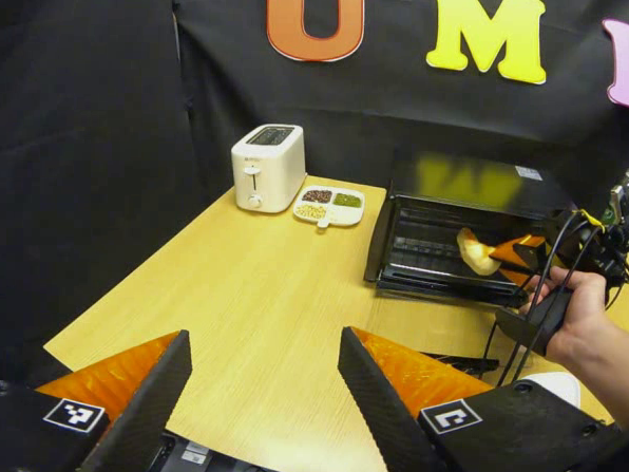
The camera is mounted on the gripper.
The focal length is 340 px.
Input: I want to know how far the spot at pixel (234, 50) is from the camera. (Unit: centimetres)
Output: 76.4
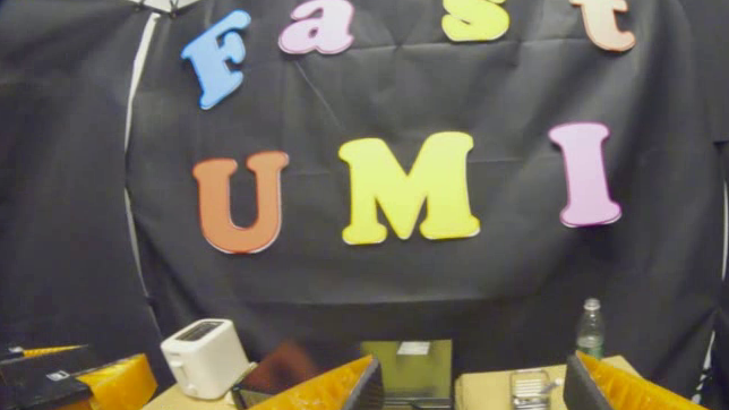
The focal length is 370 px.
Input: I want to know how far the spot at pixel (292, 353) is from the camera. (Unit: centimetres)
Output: 61.6
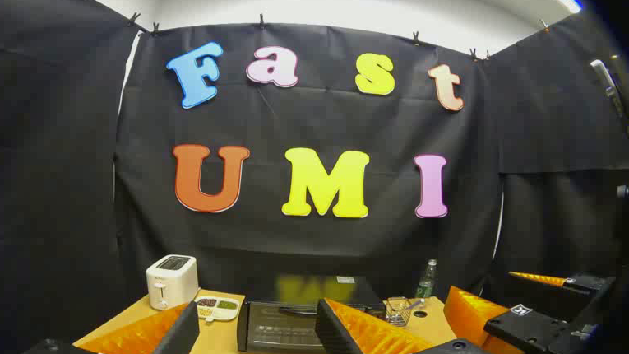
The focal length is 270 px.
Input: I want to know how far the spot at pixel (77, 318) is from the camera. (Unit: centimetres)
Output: 50.3
